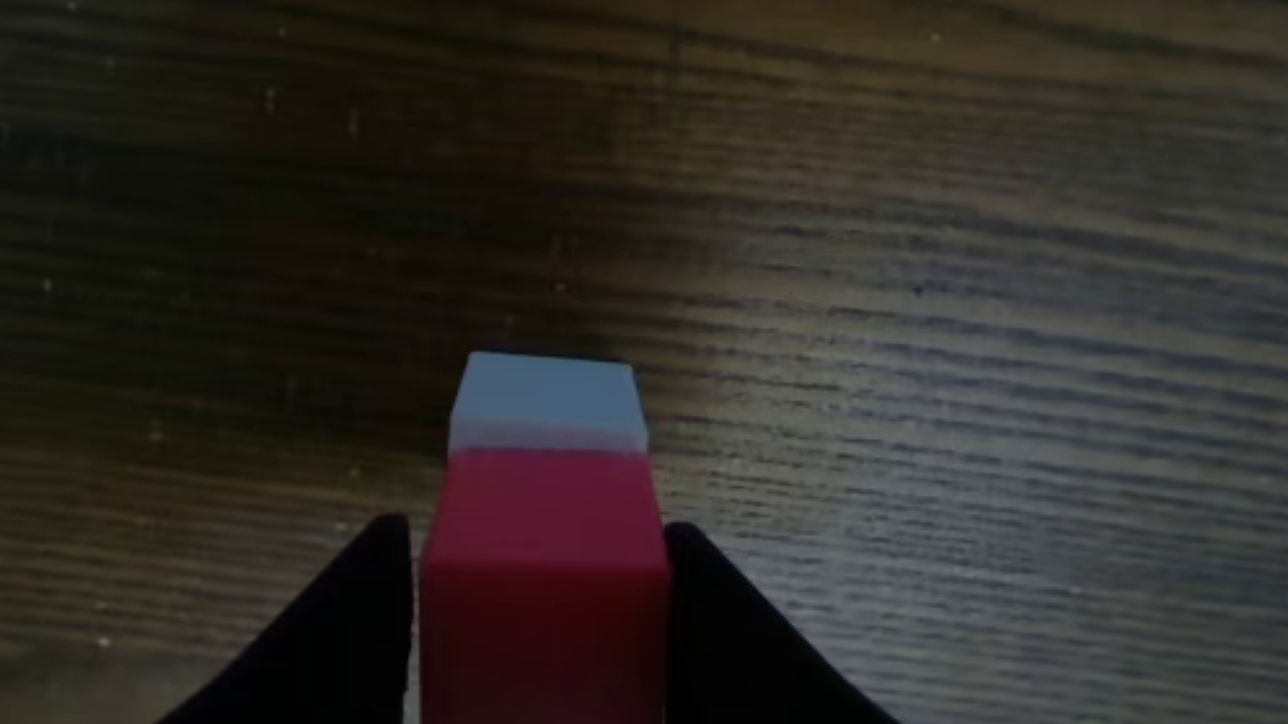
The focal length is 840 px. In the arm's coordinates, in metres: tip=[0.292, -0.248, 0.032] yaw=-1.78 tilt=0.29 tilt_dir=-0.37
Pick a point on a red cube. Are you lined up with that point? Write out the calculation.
Red cube: at (541, 521)
Spot straight below the gripper: (524, 573)
Gap right in the picture ≈ 0.002 m
Gap up in the picture ≈ 0.010 m
Picture right, in the arm's axes = (cos(yaw), sin(yaw)) = (cos(-1.78), sin(-1.78)) = (-0.208, -0.978)
Picture up, in the arm's axes = (-sin(yaw), cos(yaw)) = (0.978, -0.208)
Move = gap right × picture right + gap up × picture up = 0.002 × (-0.208, -0.978) + 0.010 × (0.978, -0.208) = (0.009, -0.004) m
Target = tip + move = (0.292, -0.248) + (0.009, -0.004) = (0.301, -0.252) m
Distance to move = √(0.009² + (-0.004)²) = 0.010 m
Lined up (within 0.02 m)? 0.010 < 0.02, so yes
